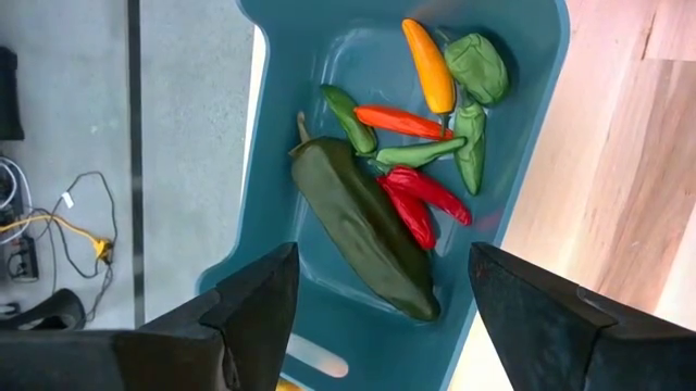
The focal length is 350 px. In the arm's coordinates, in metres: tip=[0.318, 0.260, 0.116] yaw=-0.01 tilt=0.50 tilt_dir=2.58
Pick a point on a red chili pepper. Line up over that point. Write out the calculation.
Red chili pepper: pixel (407, 179)
Where the gripper would land: (446, 215)
Error right in the image ≈ -0.020 m
Error up in the image ≈ 0.021 m
Image right, in the arm's axes = (cos(yaw), sin(yaw)) = (cos(-0.01), sin(-0.01)) = (1.000, -0.010)
Image up, in the arm's axes = (-sin(yaw), cos(yaw)) = (0.010, 1.000)
Move = error right * image right + error up * image up = -0.020 * (1.000, -0.010) + 0.021 * (0.010, 1.000) = (-0.020, 0.021) m
Goal = tip + move = (0.318, 0.260) + (-0.020, 0.021) = (0.298, 0.281) m
Length of the move = sqrt((-0.020)^2 + 0.021^2) = 0.029 m
Lined up to begin with (within 0.02 m)? 0.029 >= 0.02, so no
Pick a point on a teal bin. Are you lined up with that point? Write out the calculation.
Teal bin: pixel (334, 38)
Where the gripper would land: (446, 215)
Error right in the image ≈ -0.067 m
Error up in the image ≈ 0.107 m
Image right, in the arm's axes = (cos(yaw), sin(yaw)) = (cos(-0.01), sin(-0.01)) = (1.000, -0.010)
Image up, in the arm's axes = (-sin(yaw), cos(yaw)) = (0.010, 1.000)
Move = error right * image right + error up * image up = -0.067 * (1.000, -0.010) + 0.107 * (0.010, 1.000) = (-0.066, 0.108) m
Goal = tip + move = (0.318, 0.260) + (-0.066, 0.108) = (0.252, 0.368) m
Length of the move = sqrt((-0.066)^2 + 0.108^2) = 0.127 m
Lined up (within 0.02 m)? 0.127 >= 0.02, so no
